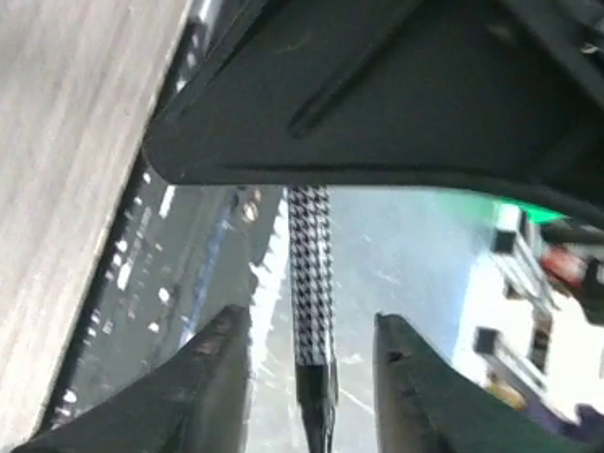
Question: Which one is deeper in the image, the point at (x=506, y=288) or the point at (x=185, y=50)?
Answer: The point at (x=506, y=288).

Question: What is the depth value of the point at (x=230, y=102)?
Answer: It's 14.5 cm away.

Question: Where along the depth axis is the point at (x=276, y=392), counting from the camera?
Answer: Maybe 43.2 cm.

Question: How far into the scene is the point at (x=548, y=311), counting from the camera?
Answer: Close to 85.9 cm.

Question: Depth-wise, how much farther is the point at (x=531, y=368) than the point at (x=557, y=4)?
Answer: I'd say 71.0 cm.

